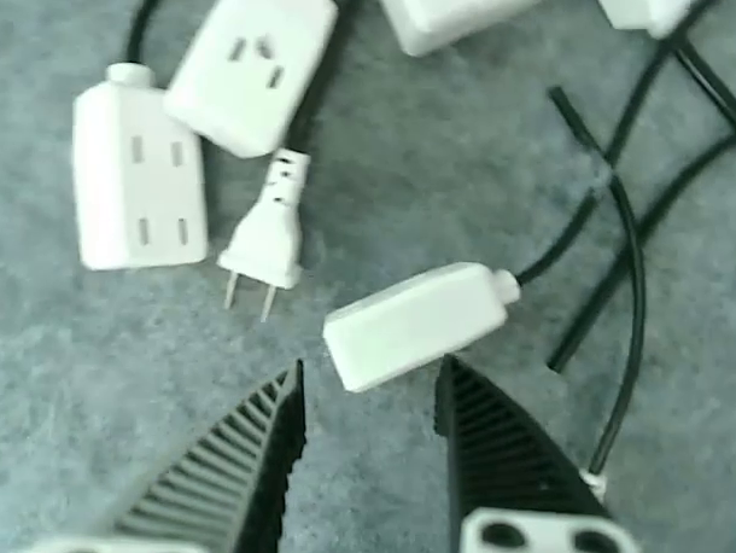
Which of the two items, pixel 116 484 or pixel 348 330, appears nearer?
pixel 348 330

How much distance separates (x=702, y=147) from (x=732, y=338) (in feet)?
0.208

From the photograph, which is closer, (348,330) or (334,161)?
(348,330)

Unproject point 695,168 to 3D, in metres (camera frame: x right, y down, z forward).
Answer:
(0.105, -0.034, 0.177)

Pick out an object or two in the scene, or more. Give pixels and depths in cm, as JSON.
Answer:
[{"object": "loose plug", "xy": [267, 238], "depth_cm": 16.1}, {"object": "double-row socket", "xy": [136, 184], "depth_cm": 14.6}]

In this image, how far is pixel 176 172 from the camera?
0.156 metres

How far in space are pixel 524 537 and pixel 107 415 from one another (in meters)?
0.152

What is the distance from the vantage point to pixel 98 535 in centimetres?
7.6

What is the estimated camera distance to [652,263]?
0.180 meters

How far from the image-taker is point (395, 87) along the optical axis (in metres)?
0.174

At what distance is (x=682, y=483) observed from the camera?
186 mm

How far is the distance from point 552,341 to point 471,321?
4.5 centimetres

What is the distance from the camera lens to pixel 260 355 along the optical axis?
0.590 ft

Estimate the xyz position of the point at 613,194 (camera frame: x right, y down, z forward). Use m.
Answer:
(0.079, -0.026, 0.176)

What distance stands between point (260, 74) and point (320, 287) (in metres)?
0.067

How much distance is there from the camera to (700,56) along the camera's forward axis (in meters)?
0.174

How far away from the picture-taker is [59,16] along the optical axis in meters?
0.171
